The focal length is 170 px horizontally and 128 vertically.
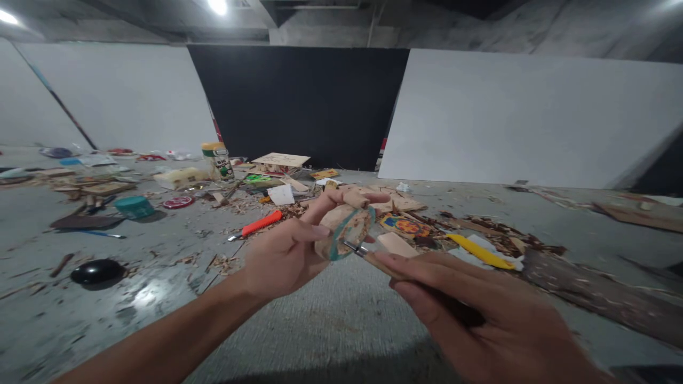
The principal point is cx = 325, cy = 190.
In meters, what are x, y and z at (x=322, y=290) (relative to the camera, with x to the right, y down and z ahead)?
(-0.005, 0.219, 0.279)

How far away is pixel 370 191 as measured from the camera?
0.617 metres

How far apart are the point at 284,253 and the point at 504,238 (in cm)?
58.0

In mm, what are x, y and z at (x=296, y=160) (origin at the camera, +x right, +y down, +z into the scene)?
(-135, -184, 771)

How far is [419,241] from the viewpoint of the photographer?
376 millimetres

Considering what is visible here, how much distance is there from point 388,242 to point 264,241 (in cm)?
34.8

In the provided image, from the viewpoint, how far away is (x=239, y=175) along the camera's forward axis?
2.507ft

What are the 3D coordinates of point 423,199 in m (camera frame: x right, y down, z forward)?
(0.357, 0.041, 0.617)

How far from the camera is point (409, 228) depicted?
0.421 metres

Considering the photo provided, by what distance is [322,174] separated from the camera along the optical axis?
30.69 inches

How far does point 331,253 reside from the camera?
0.429 ft

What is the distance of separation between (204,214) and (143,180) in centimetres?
44.2

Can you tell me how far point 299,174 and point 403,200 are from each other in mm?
484

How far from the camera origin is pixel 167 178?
1.906 feet

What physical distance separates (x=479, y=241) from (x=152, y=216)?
0.837 m

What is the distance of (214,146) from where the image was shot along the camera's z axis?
541 millimetres

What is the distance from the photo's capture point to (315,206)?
0.146 m
